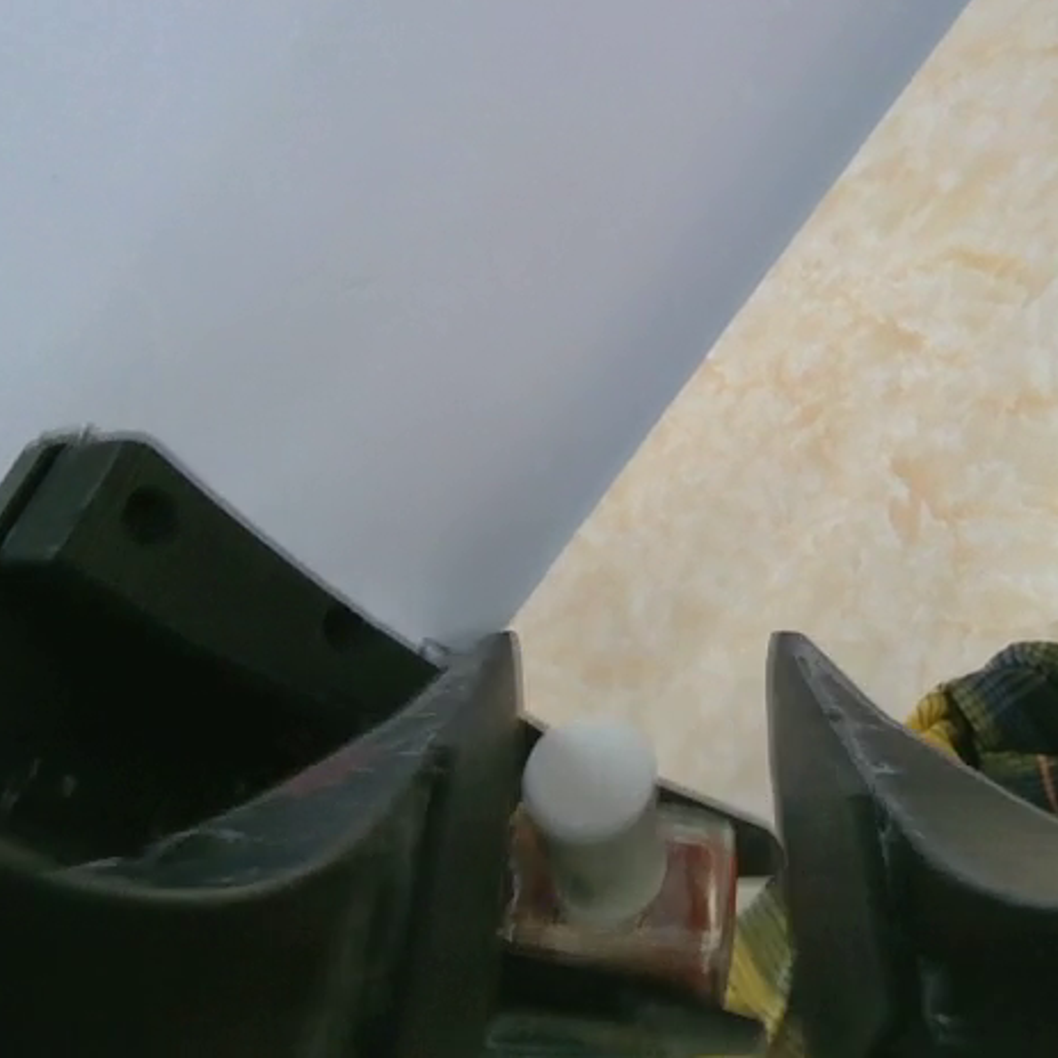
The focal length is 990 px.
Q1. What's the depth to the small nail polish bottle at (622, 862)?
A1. 4.8 in.

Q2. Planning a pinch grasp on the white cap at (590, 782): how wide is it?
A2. 0.5 in.

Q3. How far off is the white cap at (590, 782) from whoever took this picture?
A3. 4.5 in.

